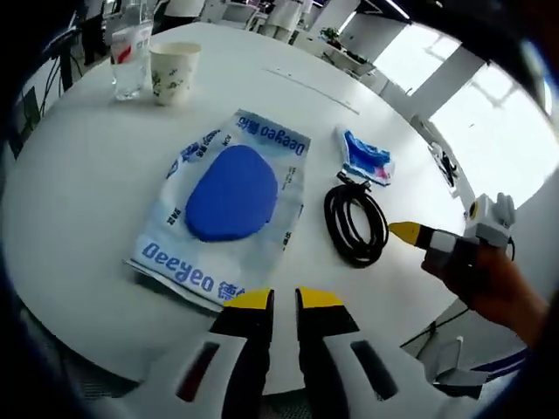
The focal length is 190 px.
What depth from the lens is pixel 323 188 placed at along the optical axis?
0.766ft

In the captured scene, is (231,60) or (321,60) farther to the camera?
(321,60)

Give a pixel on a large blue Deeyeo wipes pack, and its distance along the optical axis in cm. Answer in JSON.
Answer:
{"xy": [229, 205], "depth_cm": 15.6}

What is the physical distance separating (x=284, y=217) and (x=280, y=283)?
6.2 cm

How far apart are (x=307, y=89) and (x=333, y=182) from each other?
0.953 feet

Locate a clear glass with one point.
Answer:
(131, 57)

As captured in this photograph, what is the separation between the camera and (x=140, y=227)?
11.9cm

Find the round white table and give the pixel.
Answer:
[79,192]

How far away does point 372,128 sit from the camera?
18.04 inches

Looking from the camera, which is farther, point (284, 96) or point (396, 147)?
point (396, 147)

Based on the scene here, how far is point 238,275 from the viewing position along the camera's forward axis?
0.437 feet

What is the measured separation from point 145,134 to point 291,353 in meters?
0.270

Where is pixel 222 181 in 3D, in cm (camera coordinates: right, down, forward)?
(-5.8, -2.5, 16.2)

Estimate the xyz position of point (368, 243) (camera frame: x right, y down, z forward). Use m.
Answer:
(0.103, 0.045, 0.210)

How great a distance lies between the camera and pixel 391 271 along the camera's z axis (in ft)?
0.741

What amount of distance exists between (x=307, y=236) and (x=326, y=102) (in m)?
0.356

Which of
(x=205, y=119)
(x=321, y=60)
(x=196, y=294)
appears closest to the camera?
(x=196, y=294)

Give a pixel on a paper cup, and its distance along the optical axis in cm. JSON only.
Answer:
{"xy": [173, 72], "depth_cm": 14.1}

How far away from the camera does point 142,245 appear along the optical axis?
98 millimetres

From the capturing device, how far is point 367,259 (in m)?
0.209

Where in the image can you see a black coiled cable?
(356, 223)

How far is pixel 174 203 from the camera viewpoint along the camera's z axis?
13.5cm
